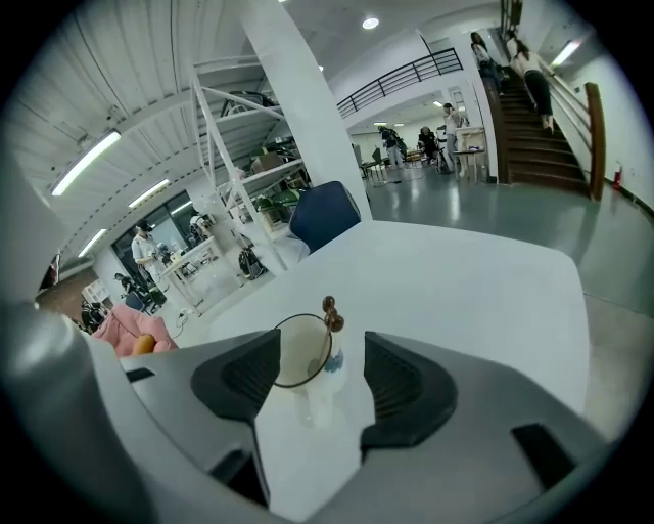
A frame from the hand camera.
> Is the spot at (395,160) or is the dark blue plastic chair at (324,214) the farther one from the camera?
the spot at (395,160)
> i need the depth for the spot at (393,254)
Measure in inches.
about 13.9 inches
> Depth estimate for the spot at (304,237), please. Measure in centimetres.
about 102.5 centimetres
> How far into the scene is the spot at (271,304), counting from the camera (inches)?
about 14.5 inches
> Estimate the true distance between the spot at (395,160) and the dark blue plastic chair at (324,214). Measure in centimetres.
about 476.3 centimetres
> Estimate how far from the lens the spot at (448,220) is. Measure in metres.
about 1.196 metres
